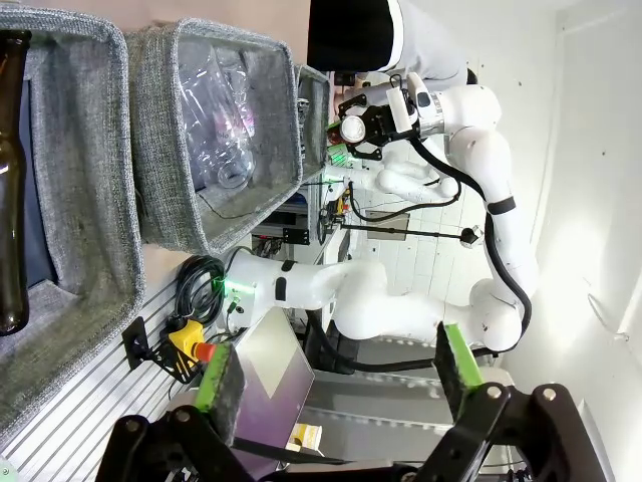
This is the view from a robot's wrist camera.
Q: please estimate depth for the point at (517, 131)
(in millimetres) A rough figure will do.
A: Roughly 2942mm
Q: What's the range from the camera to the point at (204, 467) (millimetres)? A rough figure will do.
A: Roughly 75mm
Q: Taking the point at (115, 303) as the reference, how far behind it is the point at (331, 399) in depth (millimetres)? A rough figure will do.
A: Roughly 3017mm
